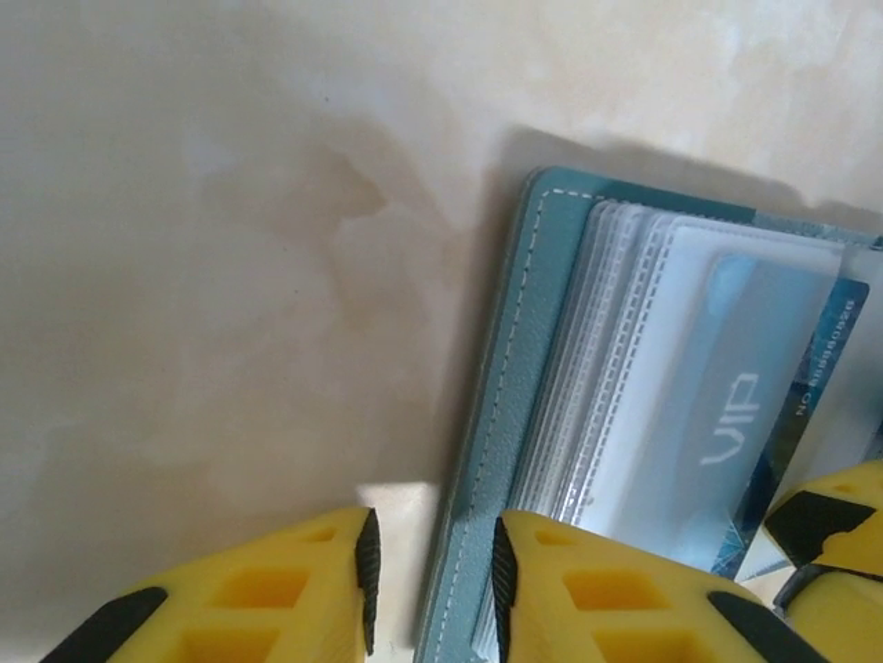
Please tell me how far I should go up or down in the end effector's frame to center on the blue-grey credit card at (847, 297). (in centimeters)

Roughly 2.9 centimeters up.

How far should the hand move laterally to line up with the blue-grey credit card at (847, 297) (centimeters)?

Something like 8.8 centimeters to the right.

i need the depth for the blue-grey credit card at (847, 297)
(in centimeters)

Roughly 11.5 centimeters.

